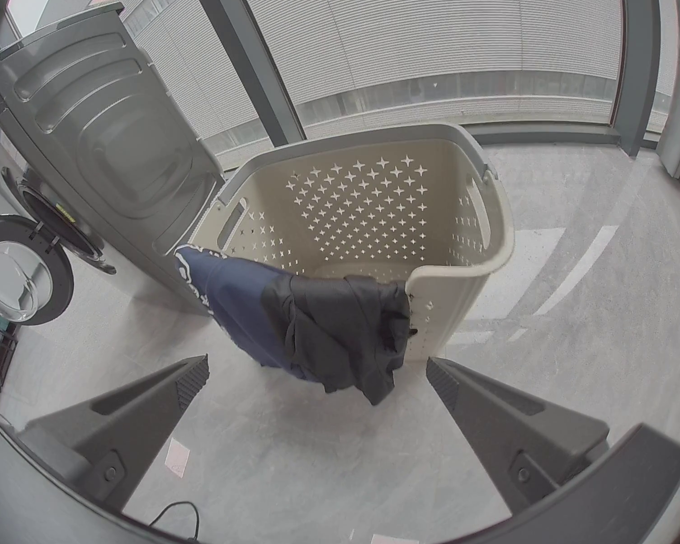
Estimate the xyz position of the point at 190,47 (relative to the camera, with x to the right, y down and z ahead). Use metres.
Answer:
(-0.562, -0.865, 0.540)

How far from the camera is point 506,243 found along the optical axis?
0.17m

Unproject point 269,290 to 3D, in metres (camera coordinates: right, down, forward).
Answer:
(-0.071, 0.019, 0.232)

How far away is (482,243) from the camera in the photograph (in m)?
0.25

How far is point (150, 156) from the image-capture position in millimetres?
398

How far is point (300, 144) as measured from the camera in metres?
0.35

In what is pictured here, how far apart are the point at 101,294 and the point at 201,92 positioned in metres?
1.20

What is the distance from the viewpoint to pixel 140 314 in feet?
2.43

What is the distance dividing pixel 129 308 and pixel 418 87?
1482mm

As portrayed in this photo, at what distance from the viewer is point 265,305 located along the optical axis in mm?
238

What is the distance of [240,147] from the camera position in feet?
3.23

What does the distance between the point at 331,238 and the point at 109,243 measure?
492 millimetres

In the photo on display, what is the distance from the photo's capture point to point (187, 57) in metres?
0.58

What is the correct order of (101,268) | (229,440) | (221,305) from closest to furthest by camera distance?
1. (221,305)
2. (229,440)
3. (101,268)

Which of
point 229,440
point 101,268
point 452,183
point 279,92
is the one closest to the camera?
point 452,183

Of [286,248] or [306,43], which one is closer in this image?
[286,248]

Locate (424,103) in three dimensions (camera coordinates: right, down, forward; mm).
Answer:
(345, -630, 745)

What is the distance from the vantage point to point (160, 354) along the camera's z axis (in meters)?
0.61

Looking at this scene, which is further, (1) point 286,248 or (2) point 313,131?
(2) point 313,131

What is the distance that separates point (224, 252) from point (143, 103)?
0.45m

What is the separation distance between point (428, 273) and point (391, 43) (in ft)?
2.82

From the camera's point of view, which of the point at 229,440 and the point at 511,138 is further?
the point at 511,138

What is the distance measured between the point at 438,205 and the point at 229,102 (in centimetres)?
95.5
